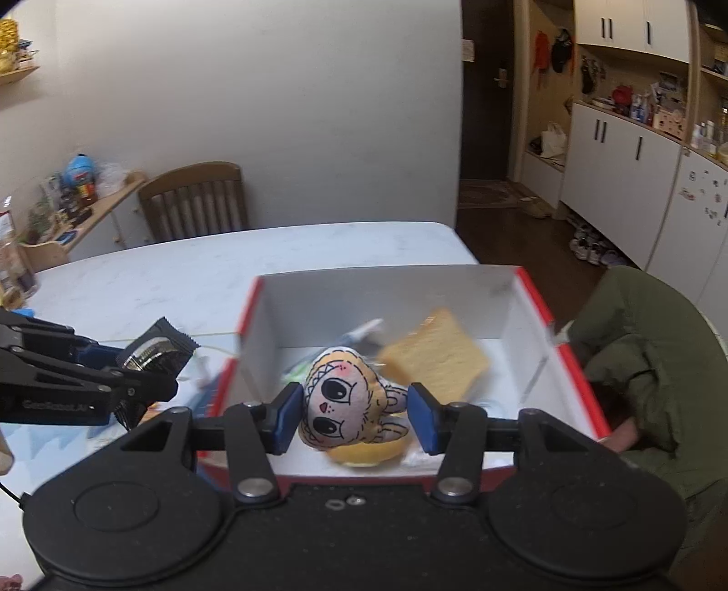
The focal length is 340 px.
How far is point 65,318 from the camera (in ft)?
1.57

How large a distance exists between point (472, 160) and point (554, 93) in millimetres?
997

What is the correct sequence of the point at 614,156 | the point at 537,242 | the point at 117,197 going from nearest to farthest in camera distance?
the point at 117,197
the point at 614,156
the point at 537,242

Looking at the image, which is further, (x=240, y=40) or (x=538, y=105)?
(x=538, y=105)

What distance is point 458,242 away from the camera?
1.886ft

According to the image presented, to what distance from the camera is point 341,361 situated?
0.14m

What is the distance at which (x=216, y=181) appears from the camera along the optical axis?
113.0 cm

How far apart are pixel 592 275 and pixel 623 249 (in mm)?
271

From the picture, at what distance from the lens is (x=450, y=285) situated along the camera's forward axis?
1.131 ft

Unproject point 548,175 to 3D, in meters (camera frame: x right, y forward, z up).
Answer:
(1.513, 2.228, 1.076)

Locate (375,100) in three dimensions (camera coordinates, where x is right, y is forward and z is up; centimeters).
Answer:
(6.2, 106.0, 76.6)

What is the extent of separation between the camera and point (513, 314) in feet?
1.14

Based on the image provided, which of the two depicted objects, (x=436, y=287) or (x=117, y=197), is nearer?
(x=436, y=287)

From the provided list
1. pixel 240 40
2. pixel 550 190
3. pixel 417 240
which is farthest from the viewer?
pixel 550 190

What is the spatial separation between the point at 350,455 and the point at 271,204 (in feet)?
3.92

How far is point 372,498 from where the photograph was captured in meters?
0.06

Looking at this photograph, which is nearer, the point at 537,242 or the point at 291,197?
the point at 291,197

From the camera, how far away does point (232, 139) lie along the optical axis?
109.0cm

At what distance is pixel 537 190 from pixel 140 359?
2984 millimetres

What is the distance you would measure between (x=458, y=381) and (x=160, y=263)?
23.15 inches

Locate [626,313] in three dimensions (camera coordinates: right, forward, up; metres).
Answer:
(0.462, 0.449, -0.003)

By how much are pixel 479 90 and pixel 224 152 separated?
7.545 ft

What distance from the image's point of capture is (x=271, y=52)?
901 millimetres
